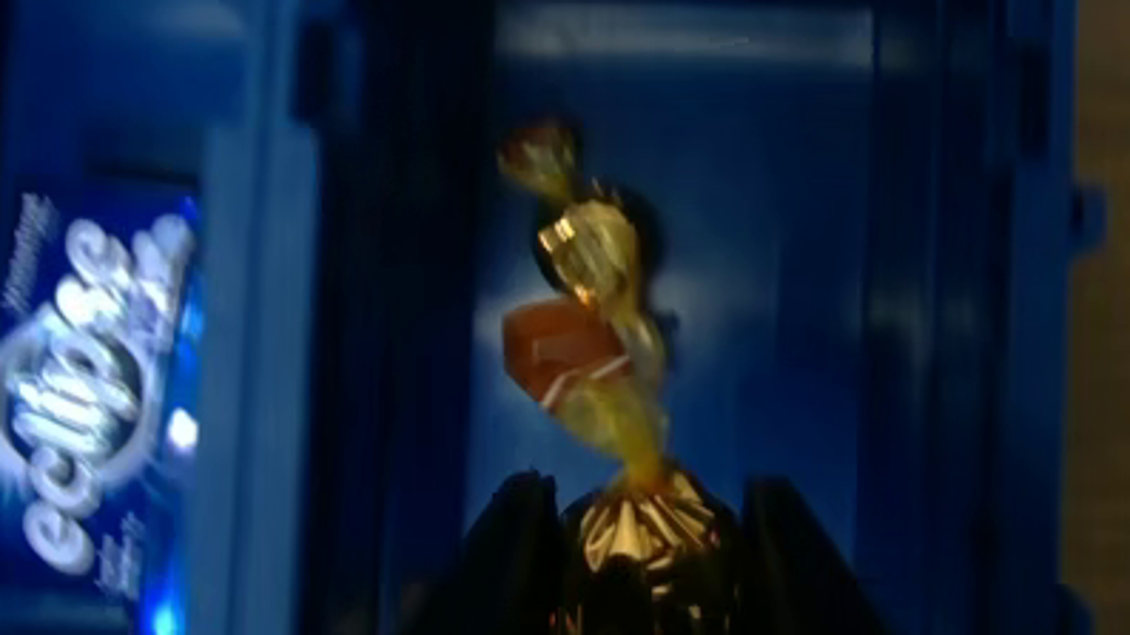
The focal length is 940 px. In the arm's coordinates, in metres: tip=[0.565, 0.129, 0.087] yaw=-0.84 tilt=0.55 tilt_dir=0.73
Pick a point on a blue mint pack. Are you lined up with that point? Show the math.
Blue mint pack: at (83, 468)
Where the gripper would land: (672, 480)
Gap right in the picture ≈ -0.106 m
Gap up in the picture ≈ -0.018 m
Picture right, in the arm's axes = (cos(yaw), sin(yaw)) = (cos(-0.84), sin(-0.84)) = (0.667, -0.745)
Picture up, in the arm's axes = (-sin(yaw), cos(yaw)) = (0.745, 0.667)
Move = gap right · picture right + gap up · picture up = -0.106 · (0.667, -0.745) + (-0.018) · (0.745, 0.667) = (-0.084, 0.067) m
Target = tip + move = (0.565, 0.129) + (-0.084, 0.067) = (0.481, 0.196) m
Distance to move = √((-0.084)² + 0.067²) = 0.107 m
Lined up (within 0.02 m)? 0.107 ≥ 0.02, so no
